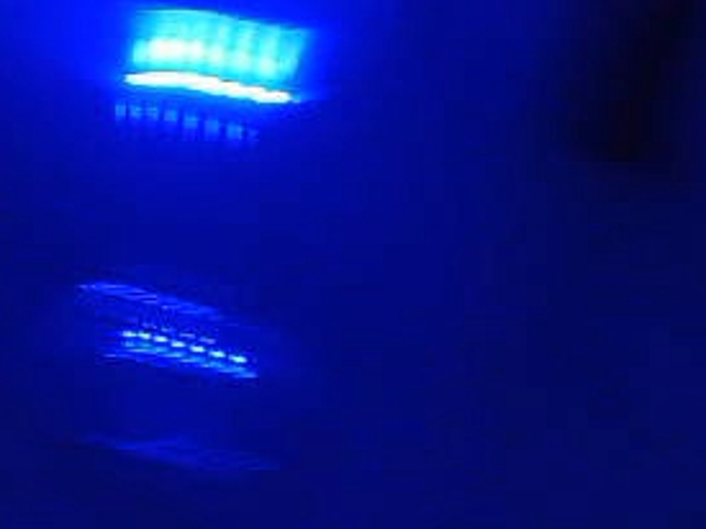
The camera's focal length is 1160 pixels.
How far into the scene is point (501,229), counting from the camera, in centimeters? 48
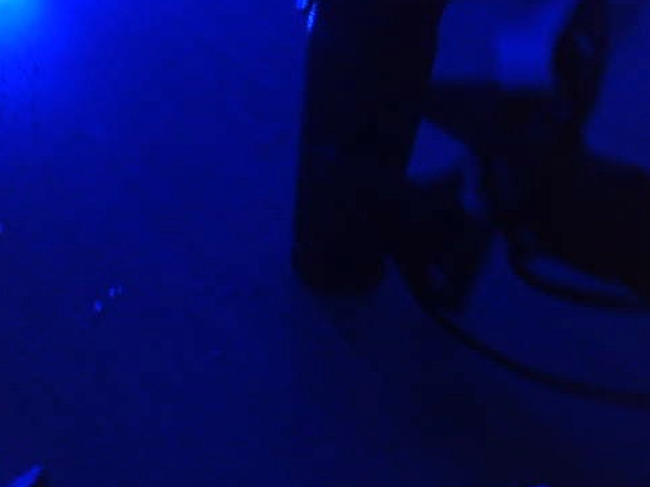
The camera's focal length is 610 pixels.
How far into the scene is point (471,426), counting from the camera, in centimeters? 34
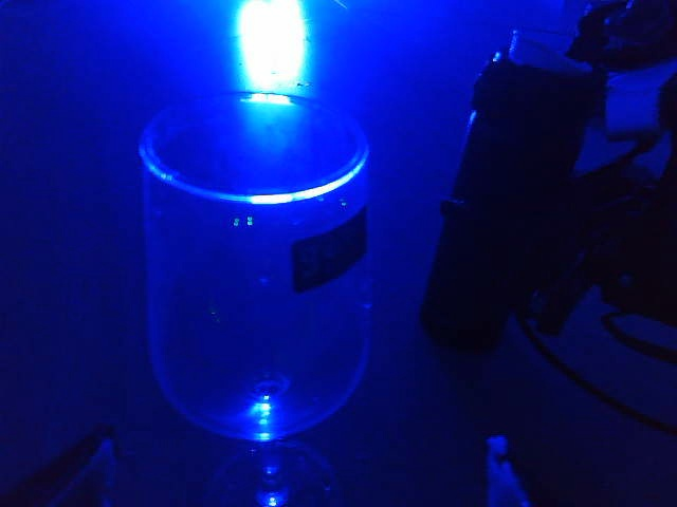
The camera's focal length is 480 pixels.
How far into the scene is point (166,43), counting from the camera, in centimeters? 89
